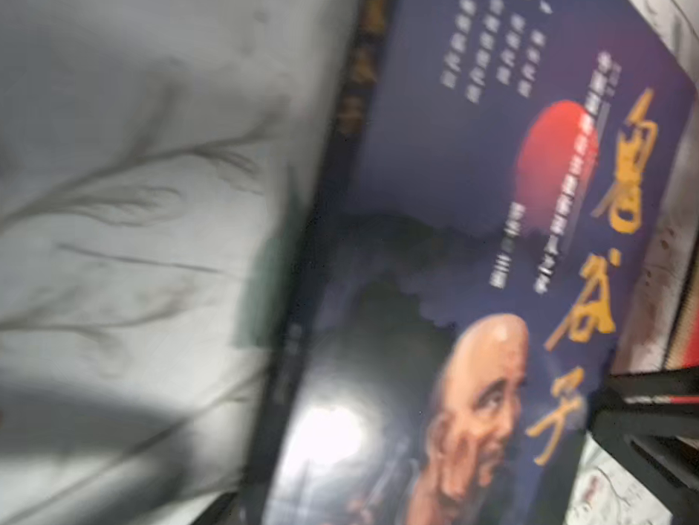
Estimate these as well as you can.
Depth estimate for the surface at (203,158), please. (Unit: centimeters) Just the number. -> 9.3
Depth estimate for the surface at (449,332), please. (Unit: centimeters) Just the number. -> 12.5
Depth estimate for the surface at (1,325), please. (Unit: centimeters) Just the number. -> 8.5
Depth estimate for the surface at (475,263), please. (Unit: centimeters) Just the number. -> 12.3
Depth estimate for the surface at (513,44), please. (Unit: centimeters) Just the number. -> 11.0
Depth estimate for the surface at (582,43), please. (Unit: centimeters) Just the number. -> 12.4
